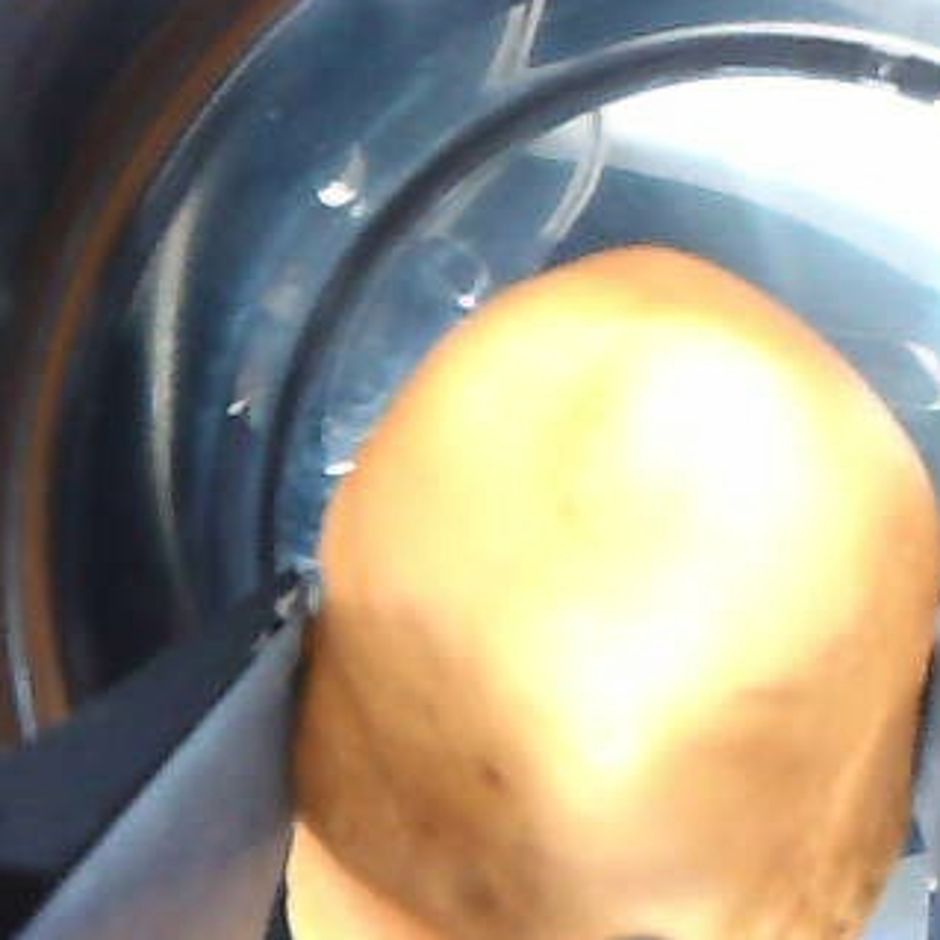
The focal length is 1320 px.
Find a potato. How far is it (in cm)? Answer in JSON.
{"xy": [620, 620], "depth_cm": 9.6}
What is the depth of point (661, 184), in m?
0.199
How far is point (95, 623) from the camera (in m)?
0.168
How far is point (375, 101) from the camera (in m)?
0.178
